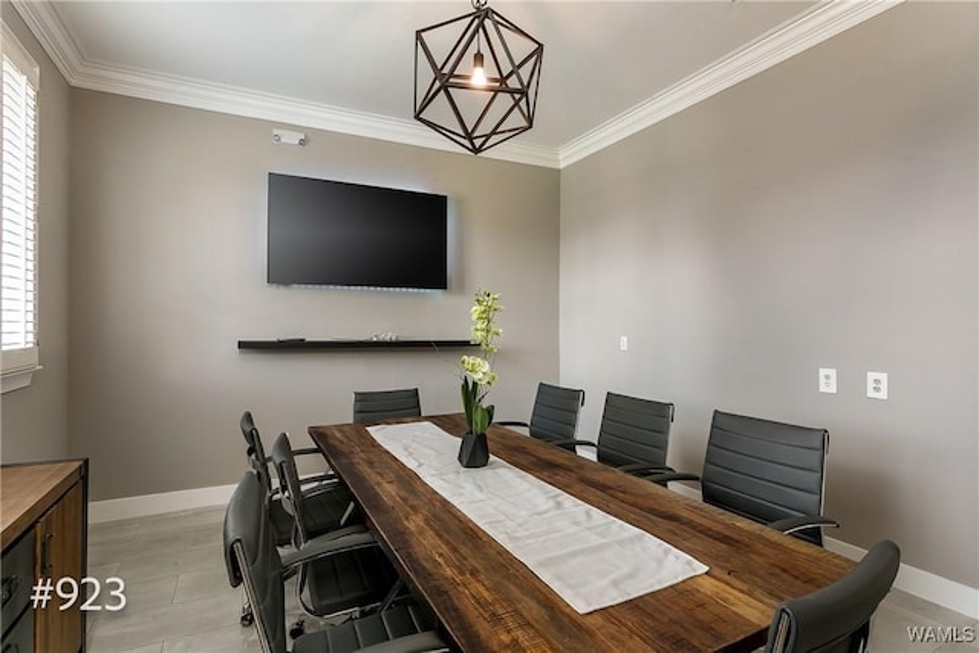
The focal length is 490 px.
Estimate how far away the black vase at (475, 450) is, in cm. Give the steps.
Edges: (473, 432), (473, 468)
Actual span ≈ 15.0 cm
Apparent span = 468 - 432 = 36 px
Depth = focal length * actual span / apparent span = 490 * 15.0 / 36 = 204.2 cm
